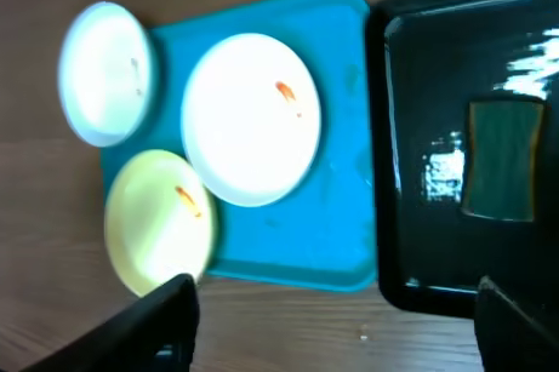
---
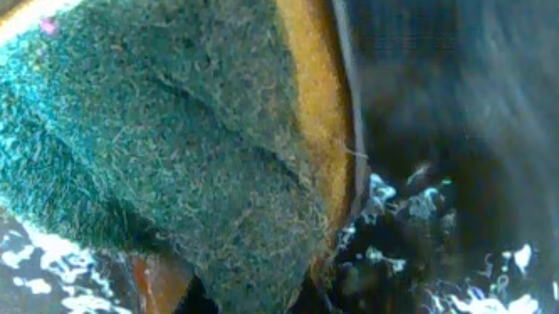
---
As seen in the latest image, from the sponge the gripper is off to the right.
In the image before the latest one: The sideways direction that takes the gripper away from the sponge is left.
